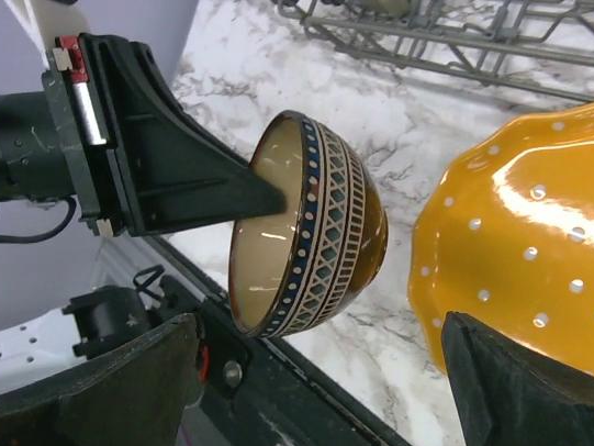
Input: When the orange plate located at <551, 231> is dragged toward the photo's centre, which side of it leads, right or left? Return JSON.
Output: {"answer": "left"}
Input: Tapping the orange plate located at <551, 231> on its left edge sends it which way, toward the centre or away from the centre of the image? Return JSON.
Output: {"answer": "away from the centre"}
